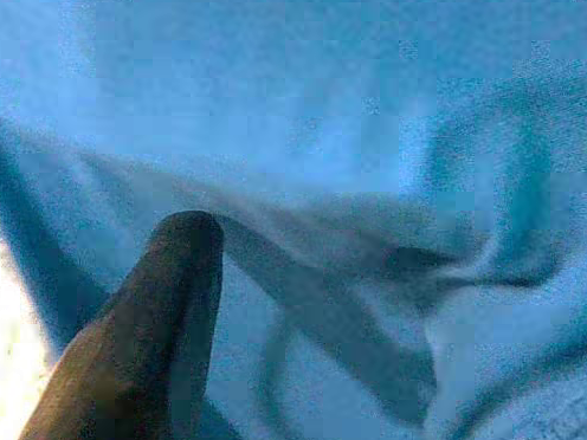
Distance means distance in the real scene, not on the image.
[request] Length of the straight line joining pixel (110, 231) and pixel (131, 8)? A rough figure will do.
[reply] 5 cm or so.
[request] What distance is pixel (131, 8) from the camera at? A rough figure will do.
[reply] That's 9 cm.
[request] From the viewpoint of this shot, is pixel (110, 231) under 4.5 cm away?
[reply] No
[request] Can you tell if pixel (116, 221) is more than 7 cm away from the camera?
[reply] Yes
